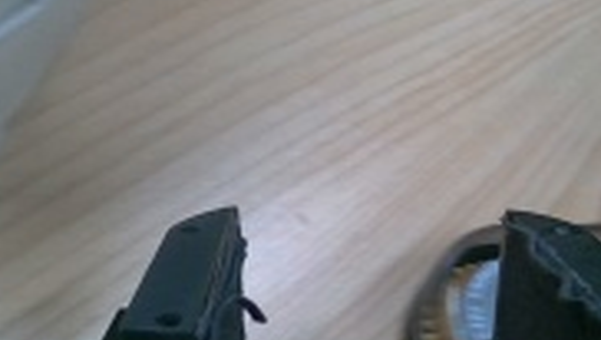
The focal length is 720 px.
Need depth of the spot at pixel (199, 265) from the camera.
Approximately 3.4 inches
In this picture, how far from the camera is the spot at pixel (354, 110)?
Approximately 7.0 inches
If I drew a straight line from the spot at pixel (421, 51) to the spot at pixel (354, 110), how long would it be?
Approximately 1.3 inches
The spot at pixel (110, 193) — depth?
Approximately 5.7 inches
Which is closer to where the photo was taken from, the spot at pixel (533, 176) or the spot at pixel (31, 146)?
The spot at pixel (31, 146)
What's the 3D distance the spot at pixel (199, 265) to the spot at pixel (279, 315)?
Approximately 2.0 inches
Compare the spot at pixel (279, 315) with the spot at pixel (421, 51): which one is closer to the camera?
The spot at pixel (279, 315)
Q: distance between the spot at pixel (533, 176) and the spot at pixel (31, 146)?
Approximately 4.6 inches
